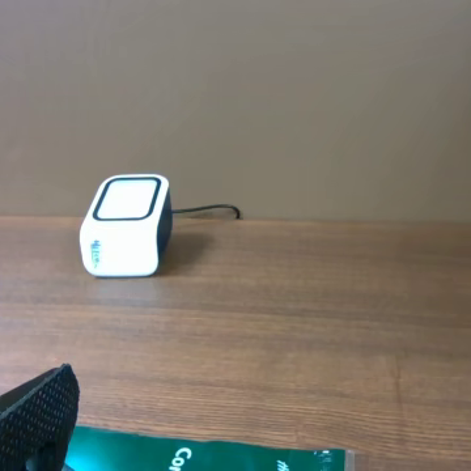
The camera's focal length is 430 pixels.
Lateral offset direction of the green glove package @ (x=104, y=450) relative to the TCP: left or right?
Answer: Left
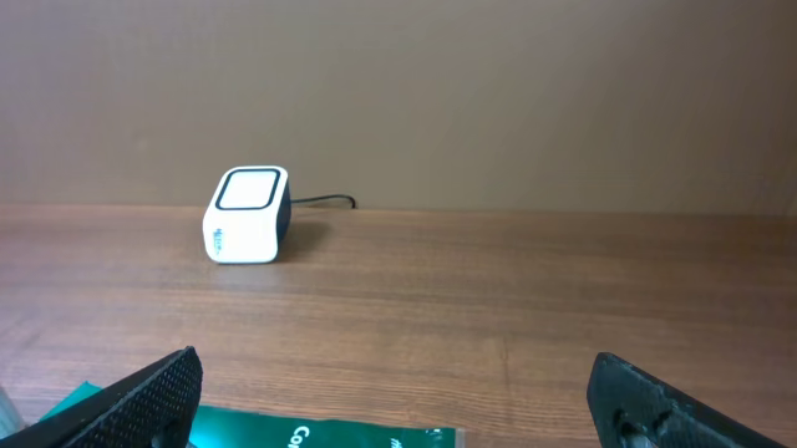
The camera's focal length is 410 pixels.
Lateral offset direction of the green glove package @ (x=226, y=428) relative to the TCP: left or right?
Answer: Left
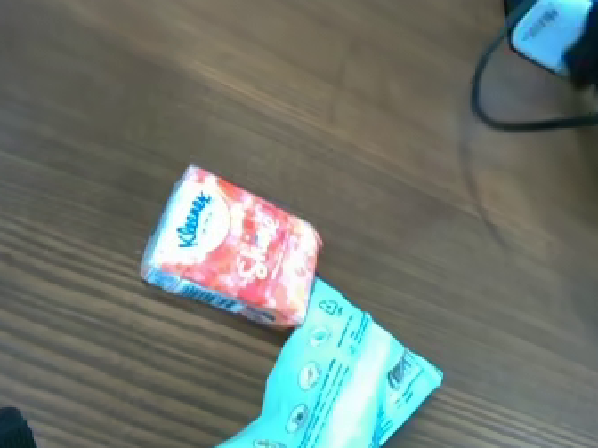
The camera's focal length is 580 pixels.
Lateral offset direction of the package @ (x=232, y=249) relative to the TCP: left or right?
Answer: Left
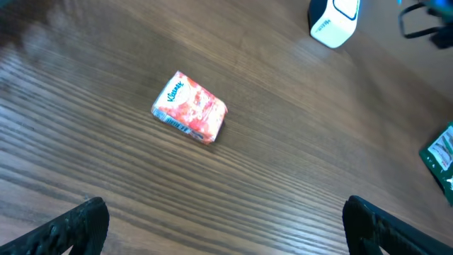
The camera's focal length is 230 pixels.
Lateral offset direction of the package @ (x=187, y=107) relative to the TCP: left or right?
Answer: Left
